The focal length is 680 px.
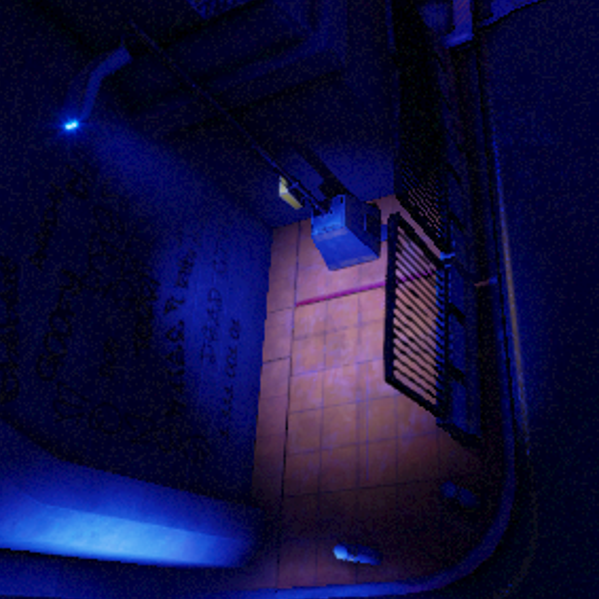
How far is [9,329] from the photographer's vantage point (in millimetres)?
8740

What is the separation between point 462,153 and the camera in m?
11.8

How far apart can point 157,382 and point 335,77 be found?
5.30m

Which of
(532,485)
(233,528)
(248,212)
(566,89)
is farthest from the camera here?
(248,212)

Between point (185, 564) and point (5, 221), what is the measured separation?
221 inches

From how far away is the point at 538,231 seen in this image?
35.9 ft

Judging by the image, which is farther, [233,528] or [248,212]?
[248,212]

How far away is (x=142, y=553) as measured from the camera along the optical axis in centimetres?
972

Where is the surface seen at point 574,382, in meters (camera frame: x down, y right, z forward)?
(1.23, 4.13, 9.64)

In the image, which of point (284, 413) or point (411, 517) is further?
point (284, 413)

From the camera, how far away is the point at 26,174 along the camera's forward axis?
30.8 feet

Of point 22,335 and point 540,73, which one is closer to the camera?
point 22,335

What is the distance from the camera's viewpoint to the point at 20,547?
903 centimetres

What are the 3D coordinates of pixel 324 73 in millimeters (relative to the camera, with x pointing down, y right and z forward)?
(-3304, 422, 9768)

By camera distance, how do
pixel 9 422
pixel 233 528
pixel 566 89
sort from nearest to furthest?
pixel 9 422 < pixel 233 528 < pixel 566 89

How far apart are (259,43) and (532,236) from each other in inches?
210

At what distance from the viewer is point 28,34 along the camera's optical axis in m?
9.86

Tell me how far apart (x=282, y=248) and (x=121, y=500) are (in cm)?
616

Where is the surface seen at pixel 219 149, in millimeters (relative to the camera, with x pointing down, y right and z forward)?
(-2626, -1302, 11994)

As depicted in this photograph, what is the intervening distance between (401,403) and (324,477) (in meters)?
1.73

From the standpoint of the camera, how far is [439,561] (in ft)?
31.5

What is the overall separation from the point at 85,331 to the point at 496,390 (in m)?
5.92

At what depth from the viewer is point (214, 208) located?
1266 centimetres
